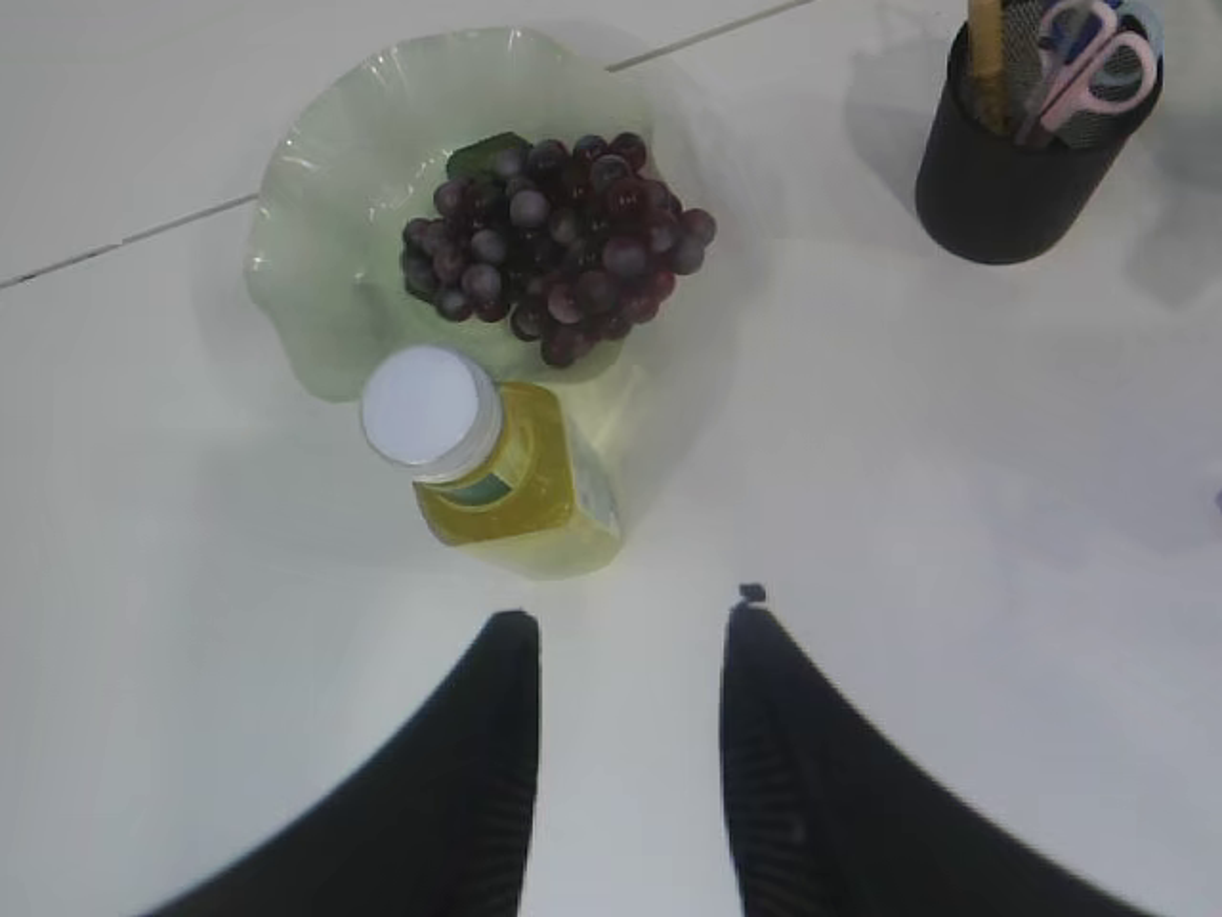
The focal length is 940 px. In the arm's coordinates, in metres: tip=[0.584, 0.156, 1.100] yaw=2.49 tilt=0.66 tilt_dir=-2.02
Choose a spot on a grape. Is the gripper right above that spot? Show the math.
Grape: at (625, 258)
Spot straight below the gripper: (732, 697)
Offset right in the picture: about -0.036 m
Offset up in the picture: about 0.180 m
Picture right, in the arm's axes = (cos(yaw), sin(yaw)) = (cos(2.49), sin(2.49)) = (-0.795, 0.606)
Picture up, in the arm's axes = (-sin(yaw), cos(yaw)) = (-0.606, -0.795)
Move = offset right * picture right + offset up * picture up = -0.036 * (-0.795, 0.606) + 0.180 * (-0.606, -0.795) = (-0.080, -0.165) m
Goal = tip + move = (0.584, 0.156) + (-0.080, -0.165) = (0.504, -0.009) m
Distance to move = sqrt((-0.080)^2 + (-0.165)^2) = 0.183 m
Lined up (within 0.02 m)? 0.183 >= 0.02, so no
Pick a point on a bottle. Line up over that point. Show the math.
Bottle: at (510, 486)
Spot straight below the gripper: (732, 697)
Offset right in the picture: about -0.069 m
Offset up in the picture: about 0.071 m
Picture right, in the arm's axes = (cos(yaw), sin(yaw)) = (cos(2.49), sin(2.49)) = (-0.795, 0.606)
Picture up, in the arm's axes = (-sin(yaw), cos(yaw)) = (-0.606, -0.795)
Move = offset right * picture right + offset up * picture up = -0.069 * (-0.795, 0.606) + 0.071 * (-0.606, -0.795) = (0.012, -0.098) m
Goal = tip + move = (0.584, 0.156) + (0.012, -0.098) = (0.596, 0.058) m
Distance to move = sqrt(0.012^2 + (-0.098)^2) = 0.099 m
Lined up to begin with (within 0.02 m)? 0.099 >= 0.02, so no
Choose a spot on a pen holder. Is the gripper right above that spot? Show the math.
Pen holder: at (999, 201)
Spot straight below the gripper: (732, 697)
Offset right in the picture: about 0.126 m
Offset up in the picture: about 0.214 m
Picture right, in the arm's axes = (cos(yaw), sin(yaw)) = (cos(2.49), sin(2.49)) = (-0.795, 0.606)
Picture up, in the arm's axes = (-sin(yaw), cos(yaw)) = (-0.606, -0.795)
Move = offset right * picture right + offset up * picture up = 0.126 * (-0.795, 0.606) + 0.214 * (-0.606, -0.795) = (-0.230, -0.094) m
Goal = tip + move = (0.584, 0.156) + (-0.230, -0.094) = (0.354, 0.062) m
Distance to move = sqrt((-0.230)^2 + (-0.094)^2) = 0.248 m
Lined up (within 0.02 m)? 0.248 >= 0.02, so no
